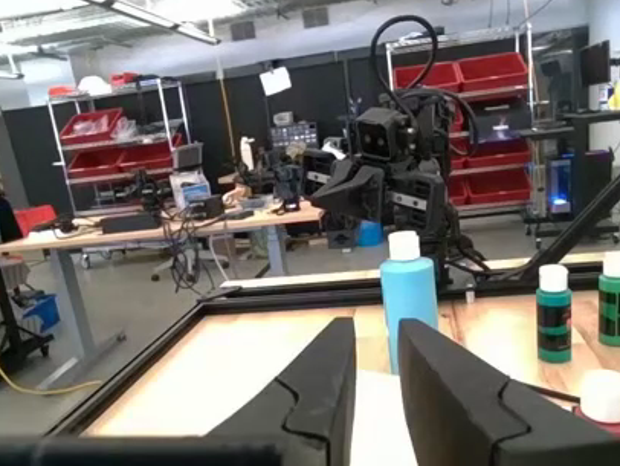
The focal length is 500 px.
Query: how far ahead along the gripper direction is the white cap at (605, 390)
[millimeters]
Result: 161
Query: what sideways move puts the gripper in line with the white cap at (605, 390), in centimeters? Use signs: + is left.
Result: -15.7
